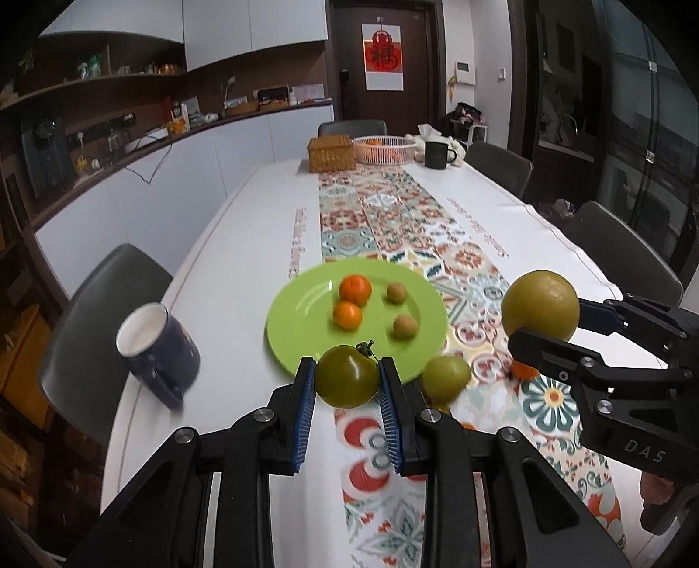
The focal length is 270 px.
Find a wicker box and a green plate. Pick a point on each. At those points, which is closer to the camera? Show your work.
Wicker box: pixel (328, 152), depth ≈ 79.3 cm
Green plate: pixel (302, 328), depth ≈ 32.4 cm
Depths: 32.4 < 79.3
Closer: green plate
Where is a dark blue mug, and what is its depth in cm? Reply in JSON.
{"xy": [161, 354], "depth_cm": 22.5}
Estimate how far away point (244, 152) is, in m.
1.640
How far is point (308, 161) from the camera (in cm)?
98.2
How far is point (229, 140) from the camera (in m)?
1.552
